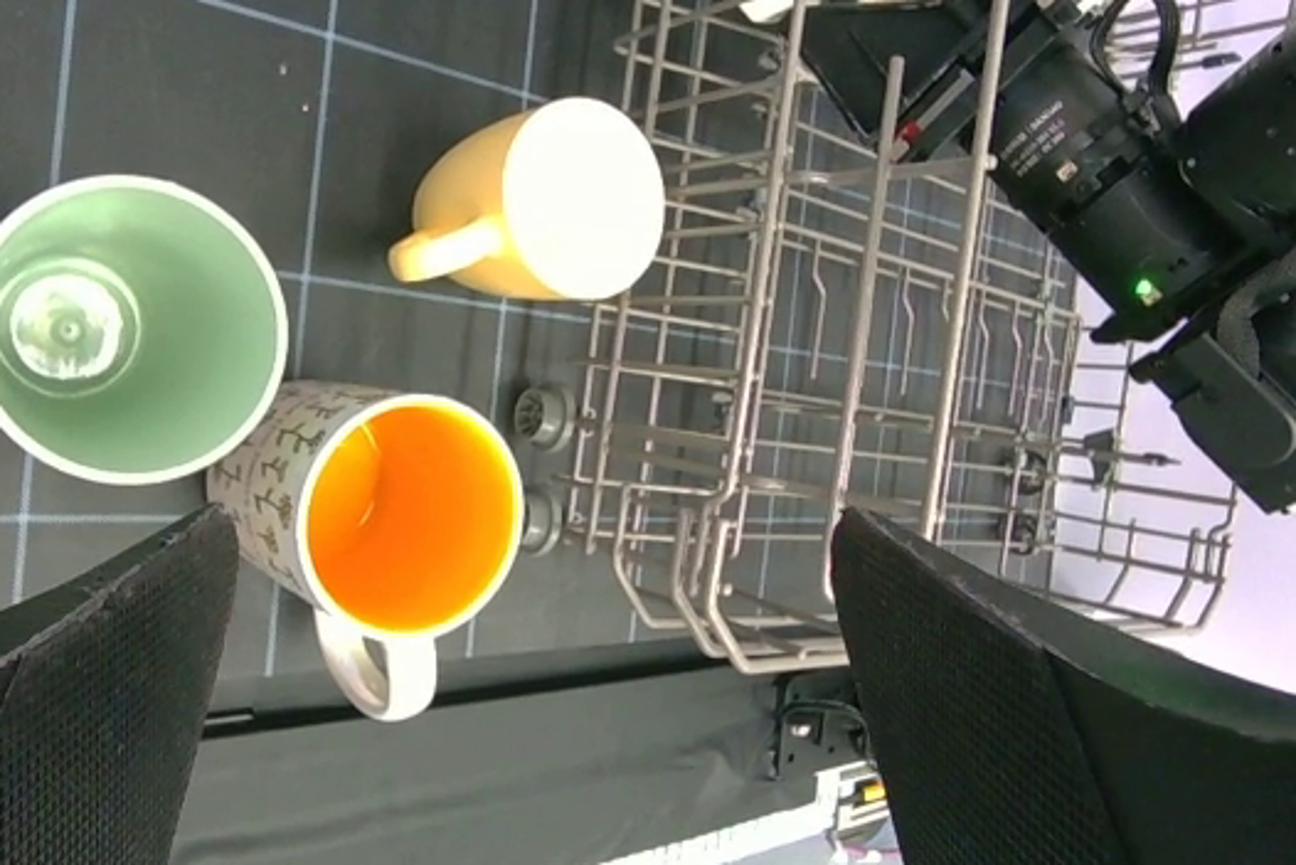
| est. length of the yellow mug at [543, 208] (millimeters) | 113 |
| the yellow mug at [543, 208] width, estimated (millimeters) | 73 |
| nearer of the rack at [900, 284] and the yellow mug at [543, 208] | yellow mug |
